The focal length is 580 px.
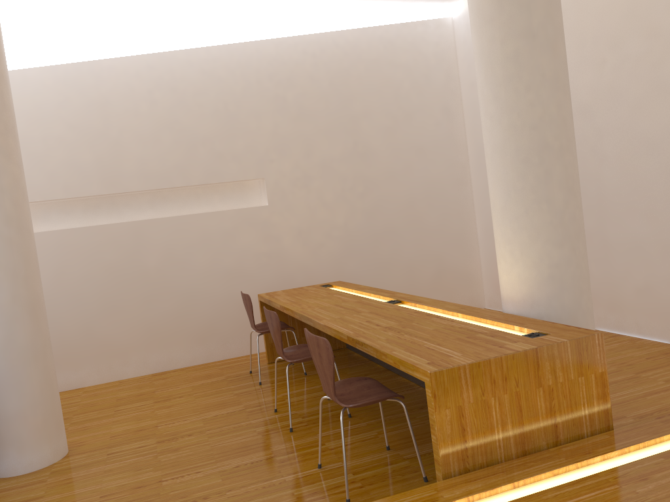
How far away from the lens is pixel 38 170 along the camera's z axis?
491cm

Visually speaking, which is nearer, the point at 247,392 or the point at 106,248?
the point at 247,392

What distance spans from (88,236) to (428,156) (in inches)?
133

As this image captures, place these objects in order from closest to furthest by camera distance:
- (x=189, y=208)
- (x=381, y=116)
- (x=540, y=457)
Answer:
(x=540, y=457), (x=189, y=208), (x=381, y=116)

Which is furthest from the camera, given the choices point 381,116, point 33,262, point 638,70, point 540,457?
point 381,116

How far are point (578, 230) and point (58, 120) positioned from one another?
168 inches

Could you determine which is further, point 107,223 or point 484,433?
point 107,223

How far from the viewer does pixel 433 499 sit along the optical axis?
1893 millimetres

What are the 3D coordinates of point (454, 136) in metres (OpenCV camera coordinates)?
(1.27, -1.22, 6.15)

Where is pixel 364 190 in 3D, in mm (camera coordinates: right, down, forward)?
(293, -609, 5836)

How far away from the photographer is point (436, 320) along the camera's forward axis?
2.89 m

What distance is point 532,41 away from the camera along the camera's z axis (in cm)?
264

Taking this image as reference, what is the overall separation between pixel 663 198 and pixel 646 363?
3.74 feet

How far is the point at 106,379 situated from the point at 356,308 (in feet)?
8.95

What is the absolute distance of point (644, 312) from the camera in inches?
168

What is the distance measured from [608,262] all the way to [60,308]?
14.9 feet

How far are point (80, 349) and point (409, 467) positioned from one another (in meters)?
3.48

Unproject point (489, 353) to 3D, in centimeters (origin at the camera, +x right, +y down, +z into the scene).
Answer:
(57, 38, 215)

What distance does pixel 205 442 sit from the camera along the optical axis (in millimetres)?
3328

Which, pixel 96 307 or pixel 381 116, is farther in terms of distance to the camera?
pixel 381 116

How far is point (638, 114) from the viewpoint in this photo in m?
4.08

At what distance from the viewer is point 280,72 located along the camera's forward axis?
18.2ft

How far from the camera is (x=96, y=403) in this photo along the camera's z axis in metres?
4.46
